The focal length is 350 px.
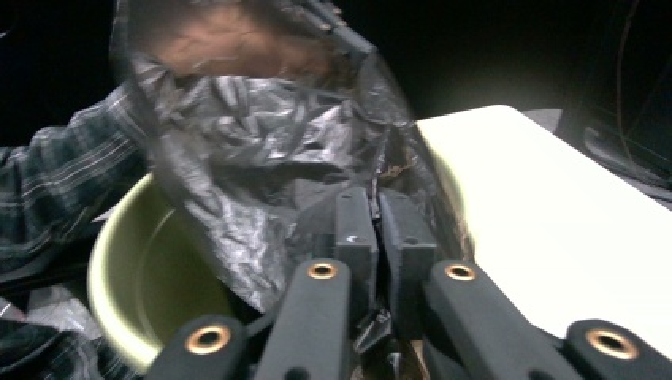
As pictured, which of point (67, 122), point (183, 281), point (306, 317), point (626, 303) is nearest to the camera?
point (306, 317)

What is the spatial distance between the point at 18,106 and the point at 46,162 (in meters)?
0.97

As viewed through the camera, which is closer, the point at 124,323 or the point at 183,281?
the point at 124,323

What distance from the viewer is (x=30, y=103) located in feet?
3.53

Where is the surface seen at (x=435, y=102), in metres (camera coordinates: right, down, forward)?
(0.394, -0.348, 1.362)

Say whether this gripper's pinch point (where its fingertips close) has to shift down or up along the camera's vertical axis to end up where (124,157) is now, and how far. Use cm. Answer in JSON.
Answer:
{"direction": "up", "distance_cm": 4.2}

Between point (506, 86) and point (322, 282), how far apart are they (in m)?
1.57

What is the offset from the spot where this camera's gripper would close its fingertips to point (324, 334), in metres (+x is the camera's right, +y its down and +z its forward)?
(-0.011, 0.015, -0.061)

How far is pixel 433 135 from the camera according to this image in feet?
2.01

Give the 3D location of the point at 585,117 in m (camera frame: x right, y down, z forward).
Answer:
(1.054, -0.304, 1.440)

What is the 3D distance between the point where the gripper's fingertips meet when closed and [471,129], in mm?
567

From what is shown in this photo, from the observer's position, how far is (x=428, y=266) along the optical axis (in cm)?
7.4

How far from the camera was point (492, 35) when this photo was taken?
1260 millimetres

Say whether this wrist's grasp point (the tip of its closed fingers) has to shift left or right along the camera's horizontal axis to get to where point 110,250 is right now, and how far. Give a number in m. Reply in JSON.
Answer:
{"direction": "left", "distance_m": 0.132}

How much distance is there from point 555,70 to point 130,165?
1612 millimetres

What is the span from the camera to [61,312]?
3.738ft

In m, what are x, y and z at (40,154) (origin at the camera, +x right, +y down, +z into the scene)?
(-0.316, -0.038, 0.367)

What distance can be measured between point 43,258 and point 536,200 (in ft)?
2.12

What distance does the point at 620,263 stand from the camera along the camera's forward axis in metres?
0.37

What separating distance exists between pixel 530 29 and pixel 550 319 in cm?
130.6

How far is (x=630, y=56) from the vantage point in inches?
49.85

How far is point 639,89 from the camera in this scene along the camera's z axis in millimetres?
1291

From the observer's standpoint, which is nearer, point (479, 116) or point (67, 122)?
point (479, 116)

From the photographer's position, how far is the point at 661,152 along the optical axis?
1.34 metres

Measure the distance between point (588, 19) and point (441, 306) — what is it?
5.656 feet

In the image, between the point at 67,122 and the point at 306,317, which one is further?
the point at 67,122

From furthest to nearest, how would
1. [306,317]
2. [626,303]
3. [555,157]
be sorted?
[555,157]
[626,303]
[306,317]
